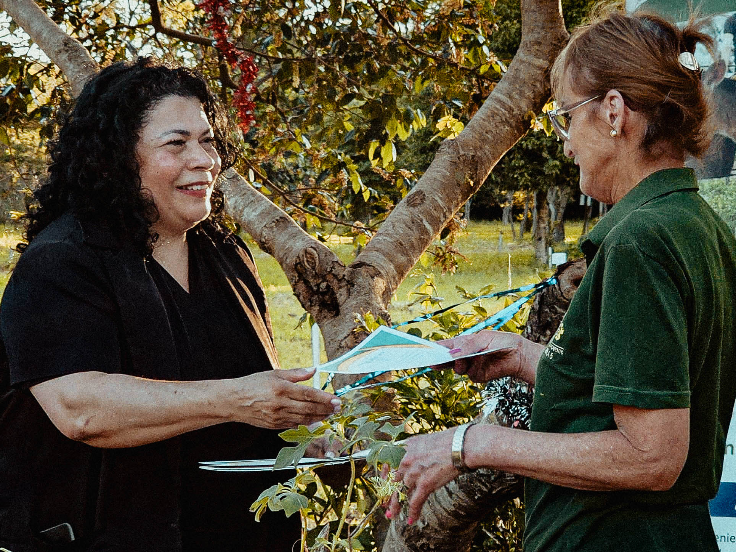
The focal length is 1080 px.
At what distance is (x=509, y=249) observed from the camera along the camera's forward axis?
21754 millimetres

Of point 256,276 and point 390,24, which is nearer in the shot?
point 256,276

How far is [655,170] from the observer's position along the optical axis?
5.41 ft

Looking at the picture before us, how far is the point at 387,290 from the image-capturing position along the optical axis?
3.28m

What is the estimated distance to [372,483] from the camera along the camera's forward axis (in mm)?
2003

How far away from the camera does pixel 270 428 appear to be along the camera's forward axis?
219 cm

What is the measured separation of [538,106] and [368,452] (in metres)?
2.02

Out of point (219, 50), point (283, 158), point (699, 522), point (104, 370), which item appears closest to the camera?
point (699, 522)

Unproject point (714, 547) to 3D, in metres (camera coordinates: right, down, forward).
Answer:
(0.53, 0.41, 1.62)

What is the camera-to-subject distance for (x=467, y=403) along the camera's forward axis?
9.07ft

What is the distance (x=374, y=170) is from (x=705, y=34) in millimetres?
3013

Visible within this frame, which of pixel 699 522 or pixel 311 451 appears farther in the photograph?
pixel 311 451

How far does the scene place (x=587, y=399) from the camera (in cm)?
157

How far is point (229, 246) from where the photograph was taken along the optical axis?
2561 millimetres

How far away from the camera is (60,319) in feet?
6.87

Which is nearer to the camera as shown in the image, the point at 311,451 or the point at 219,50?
the point at 311,451

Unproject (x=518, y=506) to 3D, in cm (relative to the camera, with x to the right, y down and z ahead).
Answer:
(43, 66, 310)

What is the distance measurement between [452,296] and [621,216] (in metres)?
9.73

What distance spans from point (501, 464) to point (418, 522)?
1256 mm

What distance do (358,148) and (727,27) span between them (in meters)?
1.94

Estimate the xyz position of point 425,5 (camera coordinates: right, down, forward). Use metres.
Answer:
(0.24, -1.12, 4.46)

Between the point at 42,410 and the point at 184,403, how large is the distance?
1.00ft

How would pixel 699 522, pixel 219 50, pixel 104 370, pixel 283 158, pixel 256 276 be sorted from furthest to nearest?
pixel 283 158 > pixel 219 50 > pixel 256 276 > pixel 104 370 > pixel 699 522
